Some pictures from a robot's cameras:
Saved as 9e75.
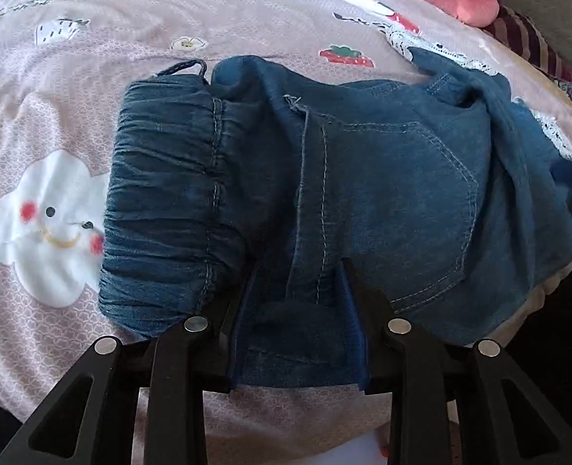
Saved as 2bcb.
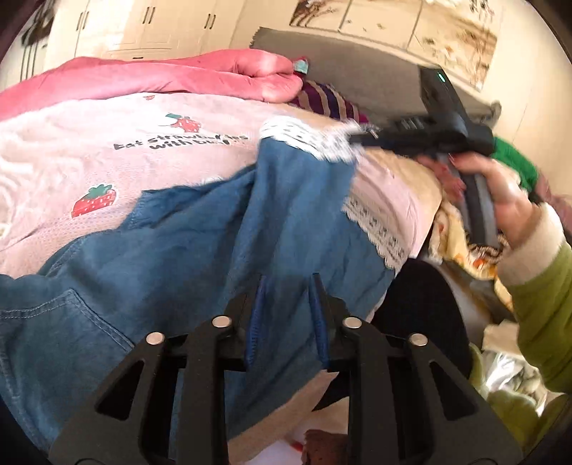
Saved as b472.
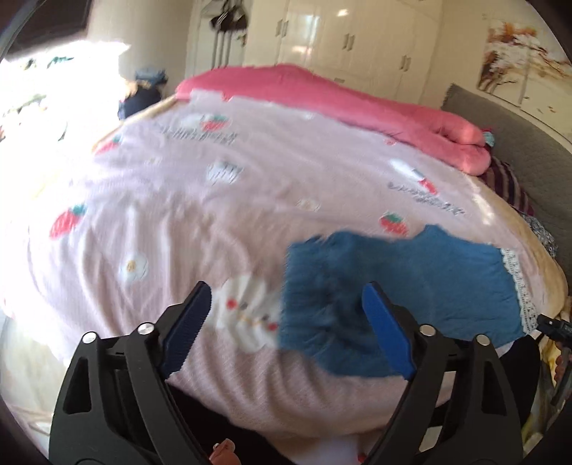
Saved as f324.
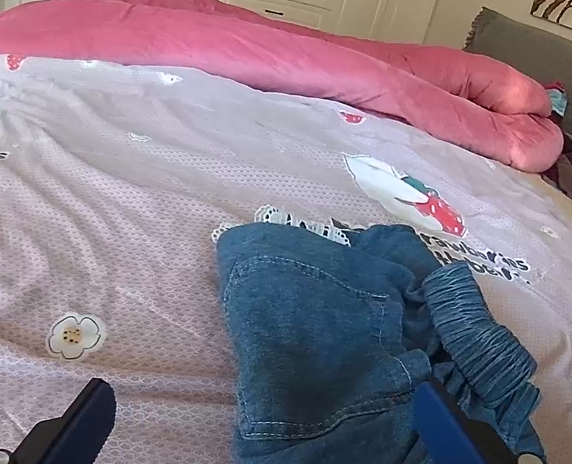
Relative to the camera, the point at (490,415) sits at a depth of 15.1 centimeters.
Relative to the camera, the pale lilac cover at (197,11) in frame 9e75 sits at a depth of 25.7 centimeters.
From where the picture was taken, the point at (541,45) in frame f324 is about 140.0 centimeters away.
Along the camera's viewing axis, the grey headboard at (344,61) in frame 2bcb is 119.4 centimeters out.
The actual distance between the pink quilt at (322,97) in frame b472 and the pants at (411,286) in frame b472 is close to 73.9 centimeters.
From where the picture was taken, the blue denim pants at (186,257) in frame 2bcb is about 13.6 centimeters away.
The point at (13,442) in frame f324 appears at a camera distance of 11.6 centimeters.
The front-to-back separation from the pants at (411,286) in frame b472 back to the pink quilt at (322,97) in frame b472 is 48.0 centimeters.
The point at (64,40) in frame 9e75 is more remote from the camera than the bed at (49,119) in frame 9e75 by 4.9 centimeters.
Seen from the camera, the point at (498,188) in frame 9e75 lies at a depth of 14.7 centimeters.
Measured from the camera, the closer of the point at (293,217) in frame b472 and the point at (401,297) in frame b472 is the point at (401,297) in frame b472.
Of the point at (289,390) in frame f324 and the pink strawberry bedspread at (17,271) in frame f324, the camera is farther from the pink strawberry bedspread at (17,271) in frame f324.
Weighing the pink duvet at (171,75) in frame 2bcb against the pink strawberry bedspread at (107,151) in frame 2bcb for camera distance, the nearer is the pink strawberry bedspread.
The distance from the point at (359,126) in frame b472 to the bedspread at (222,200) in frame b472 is 64.6 centimeters.
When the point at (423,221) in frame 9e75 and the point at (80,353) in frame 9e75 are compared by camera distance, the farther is the point at (423,221) in frame 9e75.
